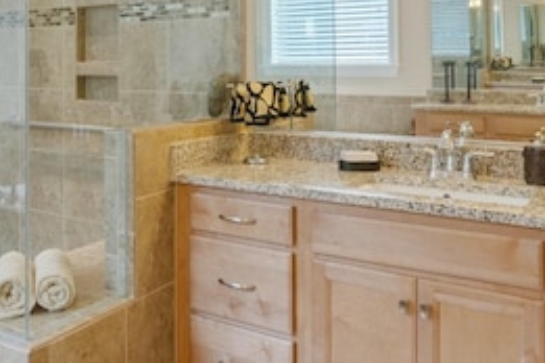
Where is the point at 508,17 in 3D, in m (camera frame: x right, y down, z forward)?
(0.81, -0.59, 2.15)

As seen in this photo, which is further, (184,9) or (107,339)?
(184,9)

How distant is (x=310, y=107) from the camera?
2.50m

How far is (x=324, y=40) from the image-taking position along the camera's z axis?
2.45m

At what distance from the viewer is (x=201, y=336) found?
219cm

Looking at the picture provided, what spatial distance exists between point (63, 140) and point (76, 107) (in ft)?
0.66

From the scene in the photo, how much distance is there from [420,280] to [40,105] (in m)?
1.60

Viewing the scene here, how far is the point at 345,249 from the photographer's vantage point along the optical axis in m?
1.91

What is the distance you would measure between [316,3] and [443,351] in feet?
4.45

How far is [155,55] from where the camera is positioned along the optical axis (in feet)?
8.46

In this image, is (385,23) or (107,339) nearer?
(107,339)

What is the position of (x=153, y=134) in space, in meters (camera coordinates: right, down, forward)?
(-0.42, -0.17, 2.02)

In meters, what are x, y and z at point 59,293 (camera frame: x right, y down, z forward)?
(-0.69, 0.35, 1.90)

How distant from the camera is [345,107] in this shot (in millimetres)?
2438

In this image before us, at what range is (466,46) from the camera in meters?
2.23

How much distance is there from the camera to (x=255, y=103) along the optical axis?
2.43m

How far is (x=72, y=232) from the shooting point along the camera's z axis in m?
2.24

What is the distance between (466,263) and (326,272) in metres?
0.40

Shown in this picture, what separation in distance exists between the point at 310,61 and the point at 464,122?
634 millimetres

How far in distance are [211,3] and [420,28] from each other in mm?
882
